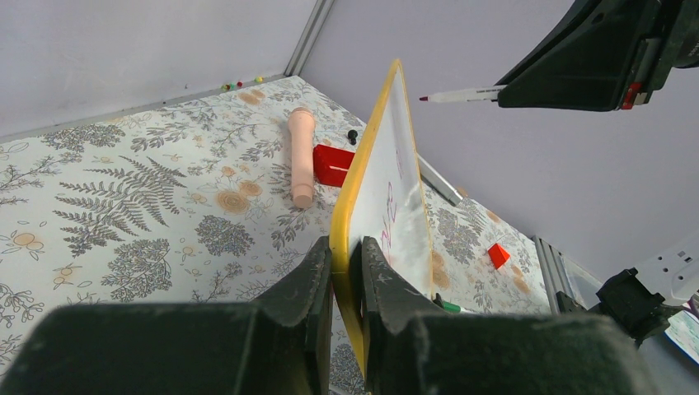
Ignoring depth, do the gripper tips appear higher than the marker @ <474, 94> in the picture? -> no
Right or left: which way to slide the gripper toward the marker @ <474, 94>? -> right
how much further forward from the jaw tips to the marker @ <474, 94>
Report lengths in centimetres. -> 16.4
